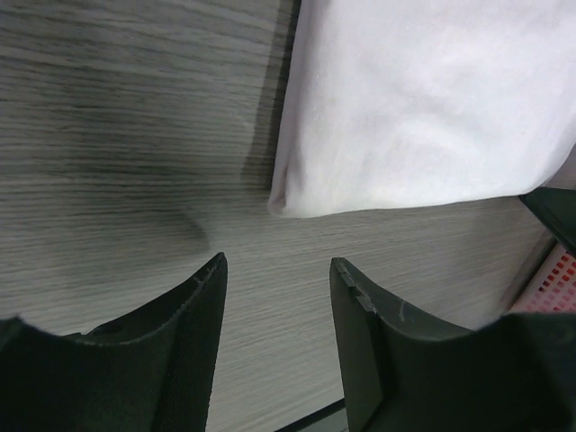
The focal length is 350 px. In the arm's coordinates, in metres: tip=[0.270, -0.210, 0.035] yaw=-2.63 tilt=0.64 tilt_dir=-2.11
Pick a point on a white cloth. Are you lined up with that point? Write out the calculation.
White cloth: pixel (423, 103)
Where the gripper would land if lowered straight down: (253, 233)
Offset right in the picture ~ 0.088 m
Offset up in the picture ~ 0.052 m
Picture right, in the arm's axes = (cos(yaw), sin(yaw)) = (cos(-2.63), sin(-2.63)) = (-0.872, -0.490)
Picture up, in the arm's axes = (-sin(yaw), cos(yaw)) = (0.490, -0.872)
Move = offset right * picture right + offset up * picture up = 0.088 * (-0.872, -0.490) + 0.052 * (0.490, -0.872) = (-0.051, -0.088) m
Goal = tip + move = (0.270, -0.210) + (-0.051, -0.088) = (0.219, -0.298) m
Length of the move = sqrt((-0.051)**2 + (-0.088)**2) = 0.102 m
Lined up (within 0.02 m)? 0.102 >= 0.02, so no
